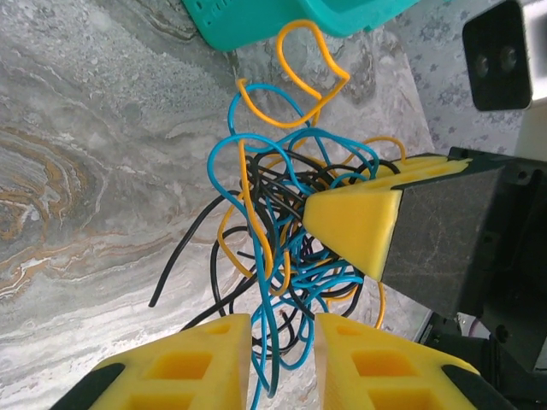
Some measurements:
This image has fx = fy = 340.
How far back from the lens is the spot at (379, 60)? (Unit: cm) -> 45.9 cm
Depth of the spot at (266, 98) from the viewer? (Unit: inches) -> 11.1 in
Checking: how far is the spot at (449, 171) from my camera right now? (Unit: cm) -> 12.6 cm
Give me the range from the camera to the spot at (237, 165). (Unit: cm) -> 24.8 cm
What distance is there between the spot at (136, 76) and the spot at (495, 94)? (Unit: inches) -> 7.5 in
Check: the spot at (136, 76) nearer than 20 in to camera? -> Yes
